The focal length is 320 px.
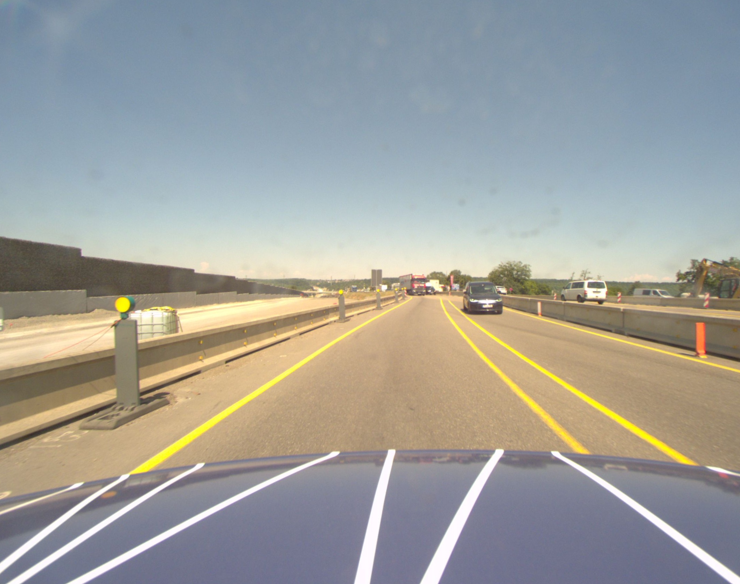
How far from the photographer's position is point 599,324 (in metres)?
10.2

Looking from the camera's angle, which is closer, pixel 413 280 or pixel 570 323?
pixel 570 323

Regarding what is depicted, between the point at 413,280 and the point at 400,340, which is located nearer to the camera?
the point at 400,340

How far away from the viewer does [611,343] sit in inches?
329

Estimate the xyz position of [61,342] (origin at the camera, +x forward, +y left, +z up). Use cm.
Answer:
(1286, 1148, -190)

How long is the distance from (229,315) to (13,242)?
39.3 feet

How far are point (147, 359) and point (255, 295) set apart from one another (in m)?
78.2

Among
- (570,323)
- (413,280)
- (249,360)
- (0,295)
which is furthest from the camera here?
(413,280)

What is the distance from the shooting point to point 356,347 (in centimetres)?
911

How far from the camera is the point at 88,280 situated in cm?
2538

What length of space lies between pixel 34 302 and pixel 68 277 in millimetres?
3422

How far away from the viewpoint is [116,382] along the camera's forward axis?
4590 millimetres

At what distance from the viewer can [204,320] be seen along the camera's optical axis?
2173 cm

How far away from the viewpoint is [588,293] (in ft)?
79.3

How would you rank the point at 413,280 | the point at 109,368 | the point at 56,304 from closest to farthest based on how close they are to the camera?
the point at 109,368, the point at 56,304, the point at 413,280

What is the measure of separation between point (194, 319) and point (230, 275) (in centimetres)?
4074

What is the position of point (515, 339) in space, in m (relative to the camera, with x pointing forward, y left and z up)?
(9.49, -4.53, -1.45)

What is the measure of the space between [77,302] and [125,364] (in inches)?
1037

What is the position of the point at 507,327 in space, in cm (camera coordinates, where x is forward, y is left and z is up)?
(1208, -543, -137)

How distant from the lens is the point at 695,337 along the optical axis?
656cm

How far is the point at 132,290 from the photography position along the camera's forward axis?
101 feet

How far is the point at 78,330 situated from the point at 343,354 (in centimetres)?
1580

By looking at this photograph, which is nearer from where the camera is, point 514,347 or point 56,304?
point 514,347
